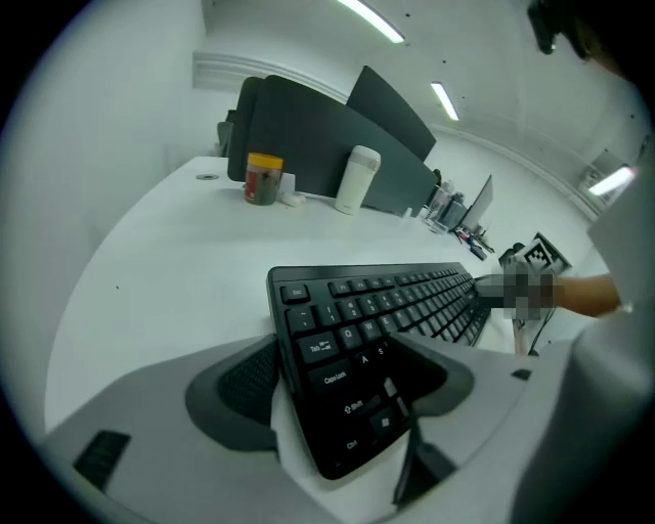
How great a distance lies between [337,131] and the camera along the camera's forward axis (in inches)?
11.59

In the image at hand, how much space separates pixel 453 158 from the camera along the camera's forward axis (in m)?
2.596

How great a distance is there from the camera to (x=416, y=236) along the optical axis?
1.580 ft

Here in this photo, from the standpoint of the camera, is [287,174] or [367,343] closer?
[367,343]

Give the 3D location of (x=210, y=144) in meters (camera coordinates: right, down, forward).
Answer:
(-1.943, -1.890, 1.774)

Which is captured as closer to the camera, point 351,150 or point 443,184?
point 351,150

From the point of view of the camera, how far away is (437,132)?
2675 millimetres

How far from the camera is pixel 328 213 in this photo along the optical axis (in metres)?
0.356

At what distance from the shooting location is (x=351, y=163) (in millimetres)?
326

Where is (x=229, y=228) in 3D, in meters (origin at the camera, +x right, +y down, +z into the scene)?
(-0.140, -0.045, 0.192)

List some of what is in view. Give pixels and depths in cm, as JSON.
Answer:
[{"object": "keyboard", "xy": [389, 308], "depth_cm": 11.7}]

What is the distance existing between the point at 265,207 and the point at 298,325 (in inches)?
9.84

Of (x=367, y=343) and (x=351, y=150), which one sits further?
(x=351, y=150)

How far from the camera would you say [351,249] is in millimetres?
260

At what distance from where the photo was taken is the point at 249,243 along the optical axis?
0.184 meters

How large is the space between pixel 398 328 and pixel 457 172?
4330 mm

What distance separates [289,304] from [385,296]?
3.05 inches

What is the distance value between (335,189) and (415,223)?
46.2 cm
